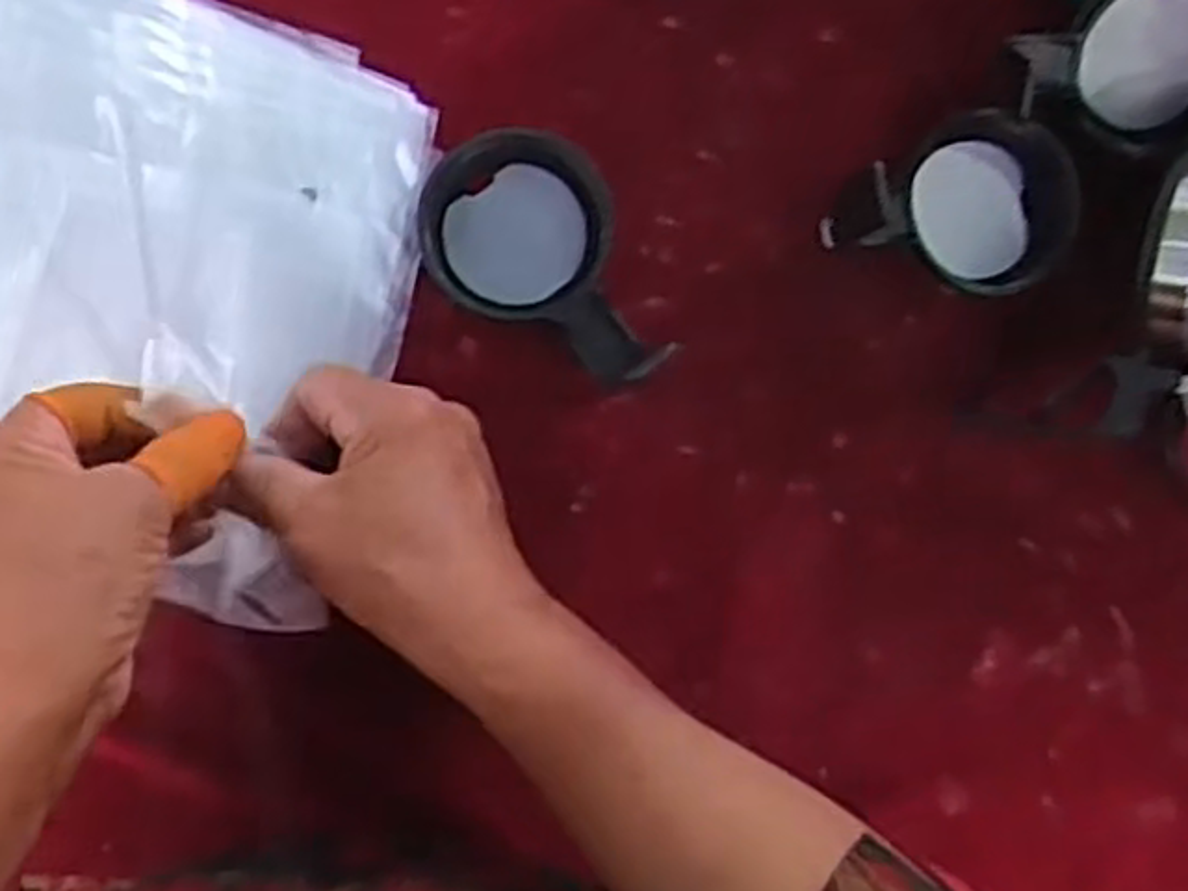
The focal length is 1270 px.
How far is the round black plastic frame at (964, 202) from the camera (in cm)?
49.4
